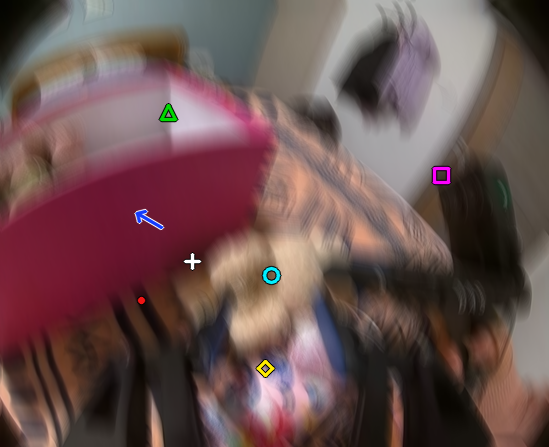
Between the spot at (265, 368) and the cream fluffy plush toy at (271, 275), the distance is 55 millimetres.
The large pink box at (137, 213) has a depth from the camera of 84 millimetres.
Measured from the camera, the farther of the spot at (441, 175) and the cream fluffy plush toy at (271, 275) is the spot at (441, 175).
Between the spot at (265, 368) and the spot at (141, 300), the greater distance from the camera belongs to the spot at (141, 300).
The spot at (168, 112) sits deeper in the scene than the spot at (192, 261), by 71 millimetres.
